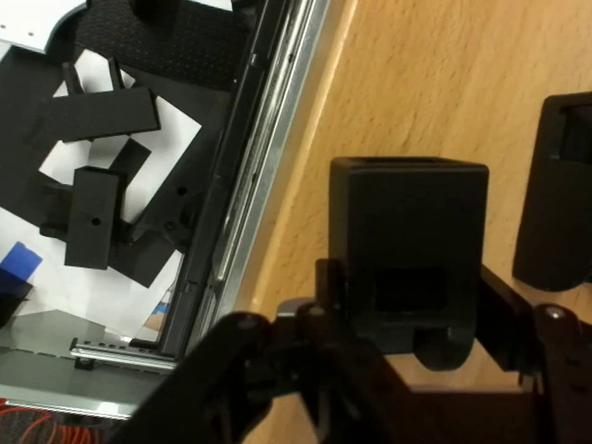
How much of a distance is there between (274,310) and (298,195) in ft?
0.159

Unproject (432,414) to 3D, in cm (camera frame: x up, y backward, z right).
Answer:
(-3.5, -8.0, 2.5)

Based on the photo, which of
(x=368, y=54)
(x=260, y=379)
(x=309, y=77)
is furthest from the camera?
(x=309, y=77)

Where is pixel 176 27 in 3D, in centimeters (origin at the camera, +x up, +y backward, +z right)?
(15.6, -37.0, -9.5)

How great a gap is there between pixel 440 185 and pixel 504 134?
77mm

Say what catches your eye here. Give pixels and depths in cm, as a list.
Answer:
- small hollow block [407,229]: 13.7 cm

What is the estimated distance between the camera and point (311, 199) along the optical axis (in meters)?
0.179

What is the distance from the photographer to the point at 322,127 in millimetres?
174

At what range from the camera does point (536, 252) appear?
0.190 metres

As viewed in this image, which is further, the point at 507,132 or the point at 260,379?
the point at 507,132

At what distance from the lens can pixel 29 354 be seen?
1.305 feet

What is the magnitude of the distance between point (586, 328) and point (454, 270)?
0.039 metres

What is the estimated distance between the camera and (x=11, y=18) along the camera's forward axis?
0.333 m

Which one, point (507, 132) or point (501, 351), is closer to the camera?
point (501, 351)

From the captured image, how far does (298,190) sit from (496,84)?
9.4 cm

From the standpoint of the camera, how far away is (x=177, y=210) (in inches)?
15.19

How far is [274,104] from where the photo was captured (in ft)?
0.844

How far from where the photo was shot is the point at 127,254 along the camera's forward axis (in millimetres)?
398
